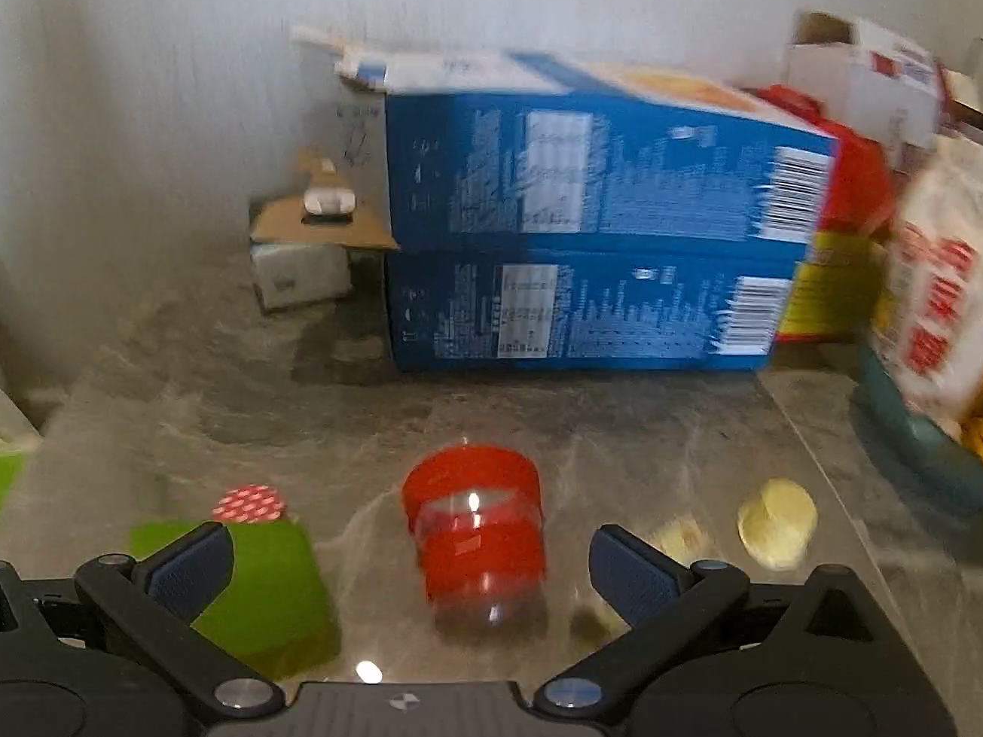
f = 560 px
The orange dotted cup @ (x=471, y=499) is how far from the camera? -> Roughly 241 mm.
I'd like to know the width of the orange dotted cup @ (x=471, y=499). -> Something like 58 mm.
